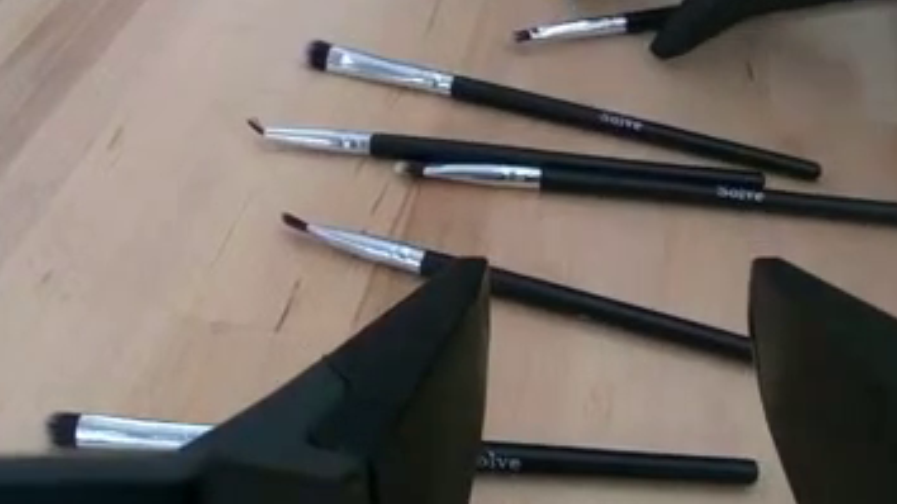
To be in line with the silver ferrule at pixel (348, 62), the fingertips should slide 2.7 in left.
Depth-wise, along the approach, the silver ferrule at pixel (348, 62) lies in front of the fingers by 5.5 in.
